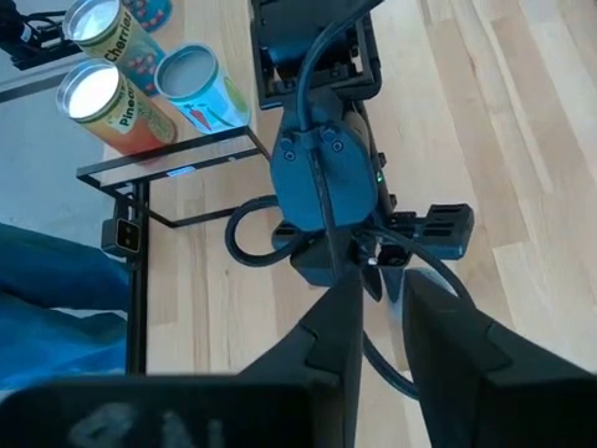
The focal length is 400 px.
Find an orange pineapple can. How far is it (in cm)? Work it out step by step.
Location: (102, 100)
Endpoints: (96, 134), (138, 89)
Span in the image = √((138 - 96)² + (134 - 89)²) = 62 px
Physical span ≈ 6.1 cm
Distance = focal length × physical span / span in the image = 400 × 6.1 / 62 = 39.4 cm
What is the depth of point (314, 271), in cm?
29.9
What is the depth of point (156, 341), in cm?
54.9
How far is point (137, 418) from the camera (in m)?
0.034
